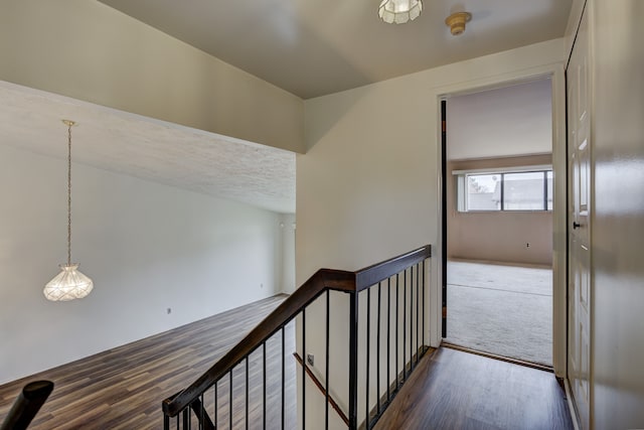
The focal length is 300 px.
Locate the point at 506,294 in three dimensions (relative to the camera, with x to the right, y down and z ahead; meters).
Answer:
(2.69, 1.16, 4.41)

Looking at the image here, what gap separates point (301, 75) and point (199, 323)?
251 inches

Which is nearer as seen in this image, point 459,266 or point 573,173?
point 573,173

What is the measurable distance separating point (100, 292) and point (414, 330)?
571 centimetres

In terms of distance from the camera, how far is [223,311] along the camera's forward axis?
7.83 meters

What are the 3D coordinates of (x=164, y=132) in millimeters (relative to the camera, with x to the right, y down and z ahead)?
(-1780, -933, 3422)

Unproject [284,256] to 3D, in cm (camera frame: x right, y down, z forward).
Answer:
(-122, 133, 975)

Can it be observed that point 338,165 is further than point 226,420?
No

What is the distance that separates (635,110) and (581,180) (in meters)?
0.91

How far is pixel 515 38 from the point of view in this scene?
2082 millimetres

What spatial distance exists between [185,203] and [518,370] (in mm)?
6692

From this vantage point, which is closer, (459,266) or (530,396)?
(530,396)

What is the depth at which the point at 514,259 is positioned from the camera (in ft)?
22.7

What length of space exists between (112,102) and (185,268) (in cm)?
575

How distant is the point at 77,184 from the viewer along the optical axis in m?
5.35

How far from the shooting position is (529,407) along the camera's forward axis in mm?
1784

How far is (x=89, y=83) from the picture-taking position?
174 cm

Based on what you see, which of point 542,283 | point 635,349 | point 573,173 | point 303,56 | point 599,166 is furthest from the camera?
point 542,283

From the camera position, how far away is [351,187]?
2980 mm

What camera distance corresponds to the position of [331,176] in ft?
10.2

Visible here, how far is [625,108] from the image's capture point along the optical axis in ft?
2.74

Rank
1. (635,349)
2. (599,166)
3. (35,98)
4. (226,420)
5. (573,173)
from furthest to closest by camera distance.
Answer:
1. (226,420)
2. (35,98)
3. (573,173)
4. (599,166)
5. (635,349)

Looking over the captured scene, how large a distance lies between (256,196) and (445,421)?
242 inches
